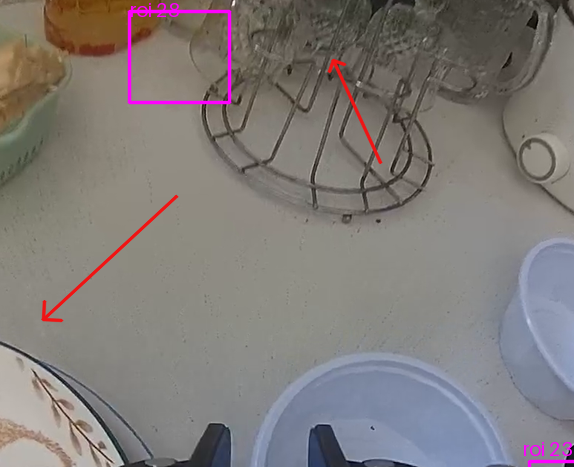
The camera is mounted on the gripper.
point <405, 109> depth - 44.3 cm.
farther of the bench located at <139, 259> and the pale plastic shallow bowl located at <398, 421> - The bench.
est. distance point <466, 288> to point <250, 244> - 14.0 cm.
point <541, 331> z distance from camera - 33.6 cm.
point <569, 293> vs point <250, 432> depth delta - 9.7 cm.
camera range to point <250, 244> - 32.4 cm.
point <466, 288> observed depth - 34.4 cm.
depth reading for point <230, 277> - 30.7 cm.
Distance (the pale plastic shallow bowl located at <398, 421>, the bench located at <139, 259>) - 16.2 cm.
